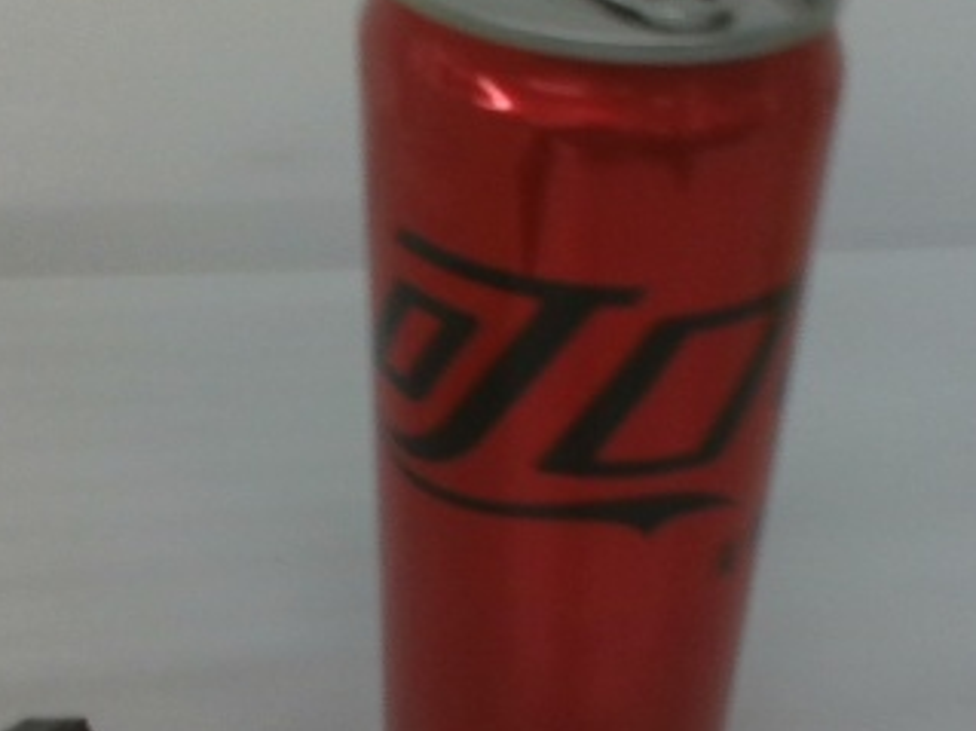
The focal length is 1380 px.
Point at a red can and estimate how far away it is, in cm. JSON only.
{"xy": [604, 47], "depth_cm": 13.9}
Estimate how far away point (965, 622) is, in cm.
29.1
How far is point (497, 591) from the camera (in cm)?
17.9
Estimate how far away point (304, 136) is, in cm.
42.1
